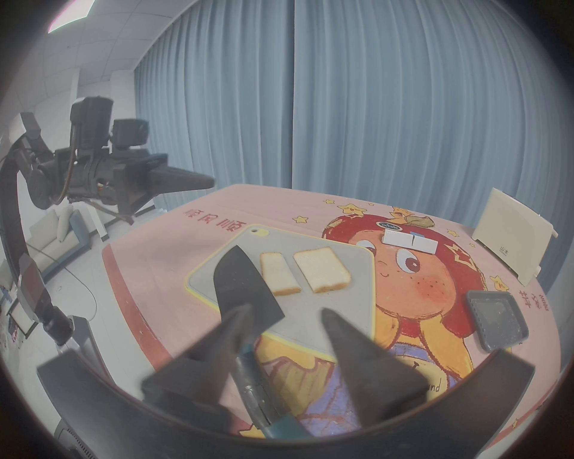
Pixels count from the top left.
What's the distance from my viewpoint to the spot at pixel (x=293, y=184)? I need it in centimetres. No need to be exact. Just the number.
104

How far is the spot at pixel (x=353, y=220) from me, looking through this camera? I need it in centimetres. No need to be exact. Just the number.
37

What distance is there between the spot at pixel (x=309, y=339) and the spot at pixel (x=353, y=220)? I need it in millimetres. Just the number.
303

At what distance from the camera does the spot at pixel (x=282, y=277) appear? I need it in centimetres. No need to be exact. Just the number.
20

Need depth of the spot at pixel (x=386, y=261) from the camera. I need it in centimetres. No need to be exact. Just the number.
24

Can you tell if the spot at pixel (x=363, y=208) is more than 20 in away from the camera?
Nope

